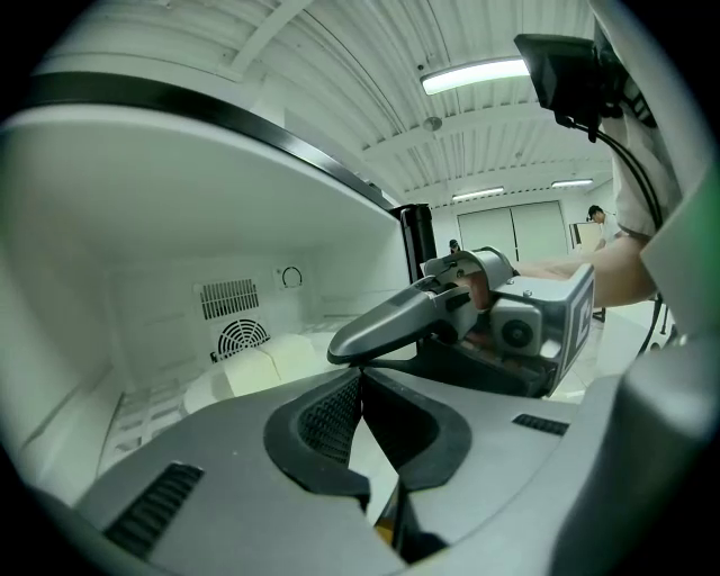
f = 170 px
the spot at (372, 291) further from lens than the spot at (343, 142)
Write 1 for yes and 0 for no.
0

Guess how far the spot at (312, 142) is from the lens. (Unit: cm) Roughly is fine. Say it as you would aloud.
one hundred fifty-nine centimetres

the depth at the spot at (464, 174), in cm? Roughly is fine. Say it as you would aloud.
two hundred ninety-seven centimetres

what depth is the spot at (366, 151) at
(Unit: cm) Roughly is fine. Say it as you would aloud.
two hundred thirteen centimetres

